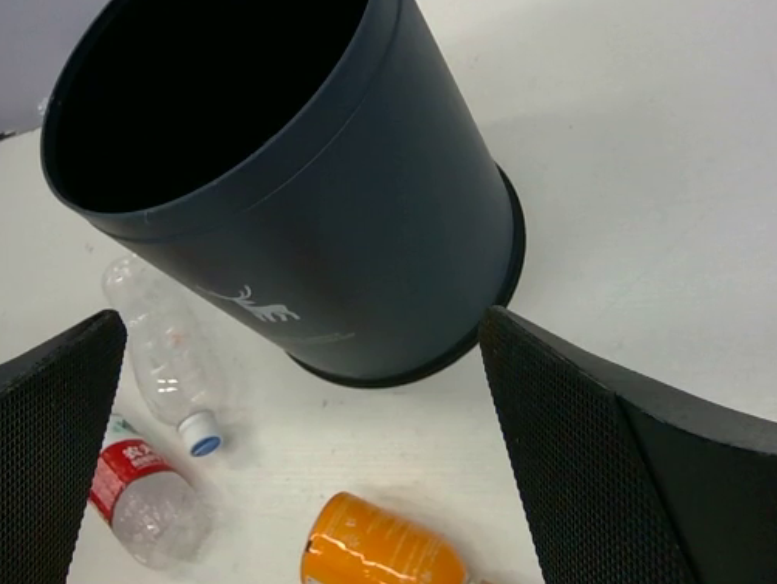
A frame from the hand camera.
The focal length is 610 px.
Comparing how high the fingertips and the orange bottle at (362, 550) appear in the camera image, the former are higher.
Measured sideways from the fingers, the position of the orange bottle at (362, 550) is 0.03 m to the right.
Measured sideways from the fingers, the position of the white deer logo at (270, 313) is 0.02 m to the left.
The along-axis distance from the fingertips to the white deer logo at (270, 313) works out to 0.11 m.
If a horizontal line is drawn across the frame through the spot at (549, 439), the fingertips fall above it.
